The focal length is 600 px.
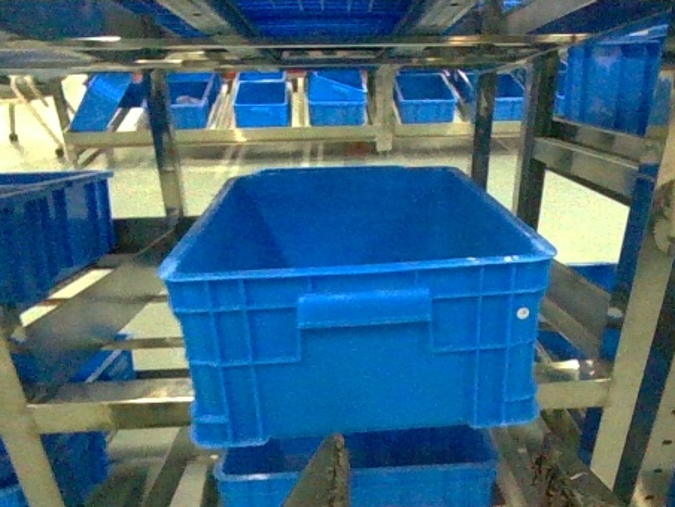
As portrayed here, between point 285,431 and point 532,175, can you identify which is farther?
point 532,175

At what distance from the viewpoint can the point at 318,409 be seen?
0.516 meters

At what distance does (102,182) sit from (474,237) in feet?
2.667

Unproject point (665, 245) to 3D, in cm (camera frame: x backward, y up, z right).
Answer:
(-57.6, 0.8, 32.5)

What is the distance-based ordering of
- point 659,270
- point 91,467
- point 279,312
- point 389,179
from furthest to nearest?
point 91,467, point 389,179, point 659,270, point 279,312

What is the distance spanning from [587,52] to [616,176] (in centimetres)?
34.0

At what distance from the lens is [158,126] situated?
120.6 centimetres

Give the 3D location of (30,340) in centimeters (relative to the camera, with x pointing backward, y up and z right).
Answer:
(-66.0, -9.5, -32.9)

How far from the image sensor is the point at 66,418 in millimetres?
637

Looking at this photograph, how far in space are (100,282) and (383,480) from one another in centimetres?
49.7

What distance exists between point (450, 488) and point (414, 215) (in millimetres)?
407

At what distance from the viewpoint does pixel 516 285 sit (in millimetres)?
489

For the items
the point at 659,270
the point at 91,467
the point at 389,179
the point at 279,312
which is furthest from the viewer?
the point at 91,467

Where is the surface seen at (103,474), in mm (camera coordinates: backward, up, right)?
(-1128, -418, -440)

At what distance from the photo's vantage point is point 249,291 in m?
0.477

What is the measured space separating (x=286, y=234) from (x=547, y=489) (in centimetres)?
78.4

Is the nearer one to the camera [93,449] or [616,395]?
[616,395]

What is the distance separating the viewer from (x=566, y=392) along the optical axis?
62.9 centimetres

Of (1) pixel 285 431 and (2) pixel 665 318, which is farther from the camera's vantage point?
(2) pixel 665 318

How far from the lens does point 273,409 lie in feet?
1.687

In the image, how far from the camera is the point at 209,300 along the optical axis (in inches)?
18.79

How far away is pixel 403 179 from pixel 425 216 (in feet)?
0.204

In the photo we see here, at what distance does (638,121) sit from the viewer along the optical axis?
35.64 inches
